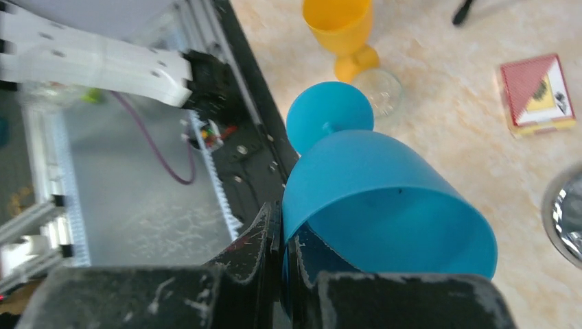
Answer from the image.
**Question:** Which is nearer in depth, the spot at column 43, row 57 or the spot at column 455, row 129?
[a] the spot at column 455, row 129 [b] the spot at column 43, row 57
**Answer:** b

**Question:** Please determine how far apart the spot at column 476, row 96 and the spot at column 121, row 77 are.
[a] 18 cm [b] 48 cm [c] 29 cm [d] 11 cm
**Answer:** b

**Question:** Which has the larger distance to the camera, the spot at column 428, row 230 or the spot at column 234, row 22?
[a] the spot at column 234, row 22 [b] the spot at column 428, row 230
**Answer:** a

